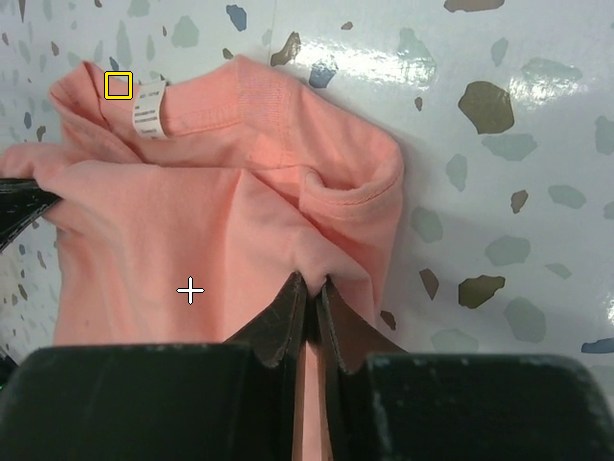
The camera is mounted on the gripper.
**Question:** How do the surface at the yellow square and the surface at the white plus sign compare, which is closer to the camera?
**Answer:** Closer: the surface at the white plus sign

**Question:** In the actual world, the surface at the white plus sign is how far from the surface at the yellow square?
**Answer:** 14.7 centimetres or so.

